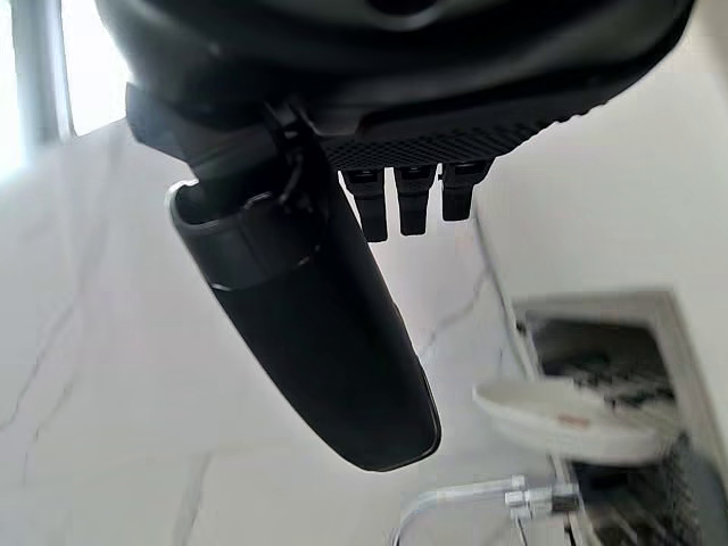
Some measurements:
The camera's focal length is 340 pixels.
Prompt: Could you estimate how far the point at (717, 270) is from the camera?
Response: Roughly 6.2 inches

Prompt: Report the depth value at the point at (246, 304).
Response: Roughly 2.4 inches

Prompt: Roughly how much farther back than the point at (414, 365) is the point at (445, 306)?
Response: Roughly 21.9 inches

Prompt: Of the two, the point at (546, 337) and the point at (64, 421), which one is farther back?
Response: The point at (64, 421)

